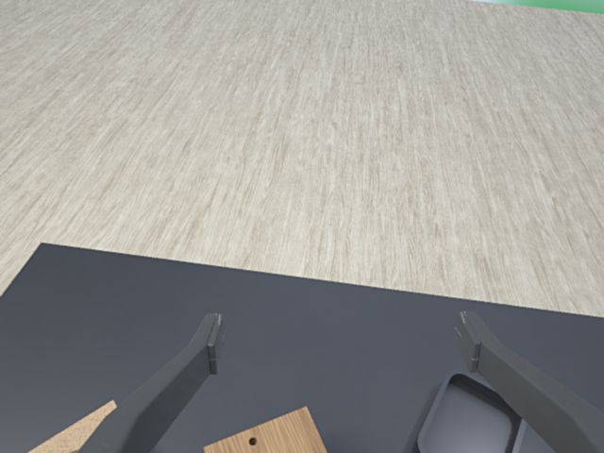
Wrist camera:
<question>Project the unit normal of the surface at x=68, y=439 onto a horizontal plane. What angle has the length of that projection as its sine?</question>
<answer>0 deg</answer>
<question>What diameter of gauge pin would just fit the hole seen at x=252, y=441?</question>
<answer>0.3 inches</answer>
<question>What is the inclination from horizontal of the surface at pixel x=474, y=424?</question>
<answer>0 deg</answer>
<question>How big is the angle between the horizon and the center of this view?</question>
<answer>43 deg</answer>
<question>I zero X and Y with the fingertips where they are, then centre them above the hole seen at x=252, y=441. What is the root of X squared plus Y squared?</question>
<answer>2.6 inches</answer>
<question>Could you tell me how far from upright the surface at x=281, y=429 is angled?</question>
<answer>90 deg</answer>
